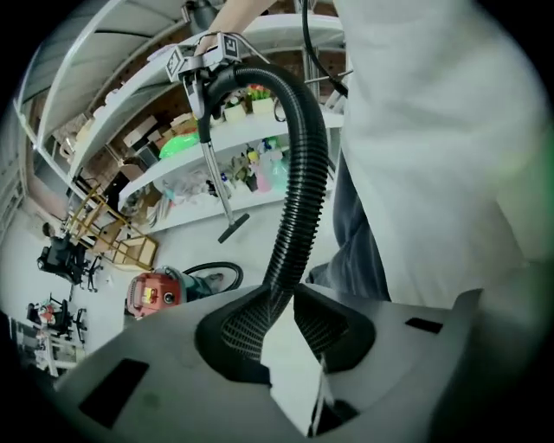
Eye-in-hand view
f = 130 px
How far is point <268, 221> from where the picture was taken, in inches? 37.8 in or so.
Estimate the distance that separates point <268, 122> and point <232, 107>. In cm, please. Around 24.0 cm.
